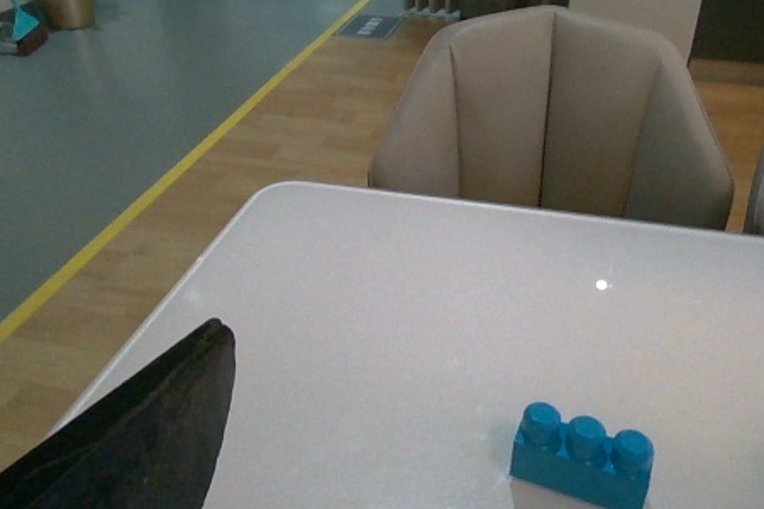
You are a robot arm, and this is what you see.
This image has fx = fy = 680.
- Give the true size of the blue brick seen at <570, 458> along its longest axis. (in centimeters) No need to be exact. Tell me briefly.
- At its longest, the blue brick seen at <570, 458> measures roughly 9 cm.
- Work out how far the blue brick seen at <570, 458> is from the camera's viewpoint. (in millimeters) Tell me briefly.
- Looking through the camera, the blue brick seen at <570, 458> is about 455 mm away.
